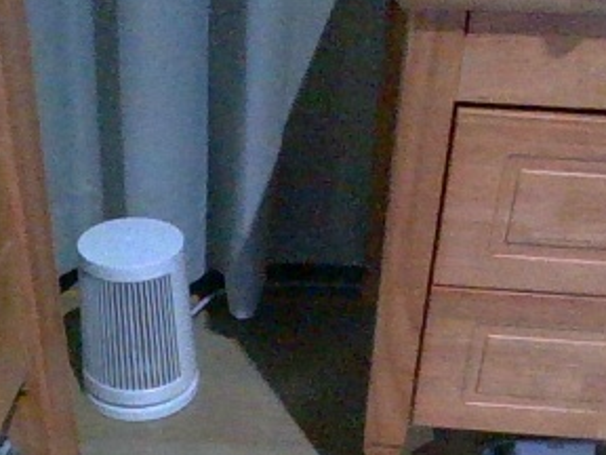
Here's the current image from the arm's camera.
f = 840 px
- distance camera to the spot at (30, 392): 59.9cm.
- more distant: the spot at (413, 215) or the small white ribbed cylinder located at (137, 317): The small white ribbed cylinder located at (137, 317).
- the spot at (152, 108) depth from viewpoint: 92.1cm.
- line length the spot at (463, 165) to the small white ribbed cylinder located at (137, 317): 40.1cm.
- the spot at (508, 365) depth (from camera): 73.7cm.
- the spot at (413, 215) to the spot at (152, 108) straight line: 37.5cm.
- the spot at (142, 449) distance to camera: 88.2cm.
